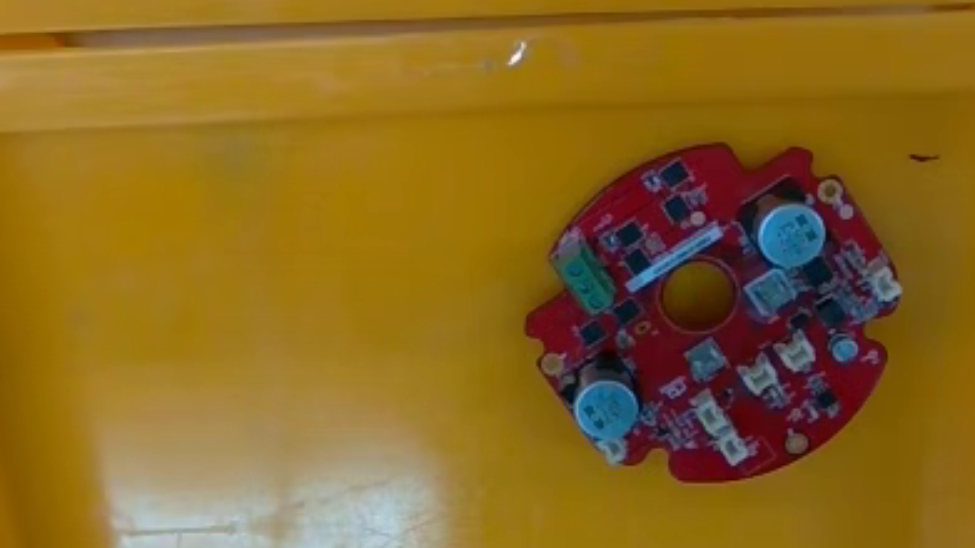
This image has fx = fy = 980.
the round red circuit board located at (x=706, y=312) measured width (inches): 3
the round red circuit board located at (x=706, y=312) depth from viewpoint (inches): 10
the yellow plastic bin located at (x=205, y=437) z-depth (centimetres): 27
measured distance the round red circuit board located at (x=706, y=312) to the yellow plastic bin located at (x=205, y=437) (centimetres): 14
